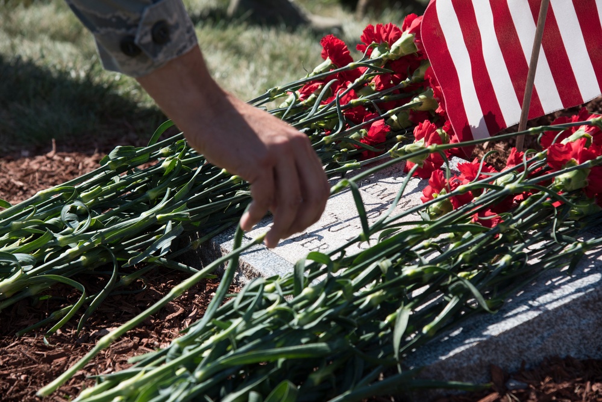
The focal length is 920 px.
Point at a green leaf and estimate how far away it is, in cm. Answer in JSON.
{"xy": [400, 328], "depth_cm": 73.1}
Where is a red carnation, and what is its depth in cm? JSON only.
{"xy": [378, 36], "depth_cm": 115.2}
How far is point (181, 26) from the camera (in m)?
0.709
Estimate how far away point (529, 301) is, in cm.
82.3
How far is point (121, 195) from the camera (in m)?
1.070
